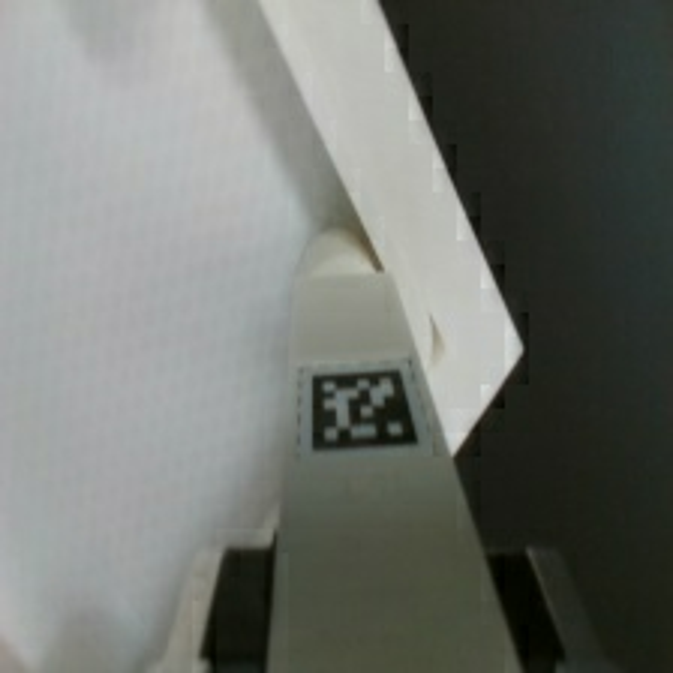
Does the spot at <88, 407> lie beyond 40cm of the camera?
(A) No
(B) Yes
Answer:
A
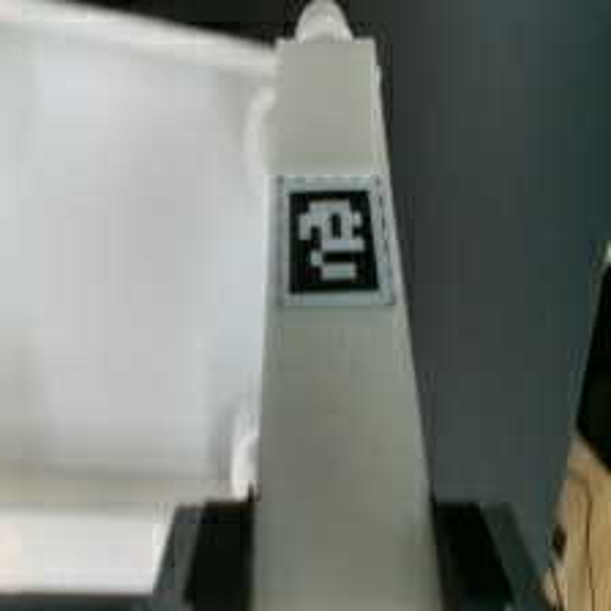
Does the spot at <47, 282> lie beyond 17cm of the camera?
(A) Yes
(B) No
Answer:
A
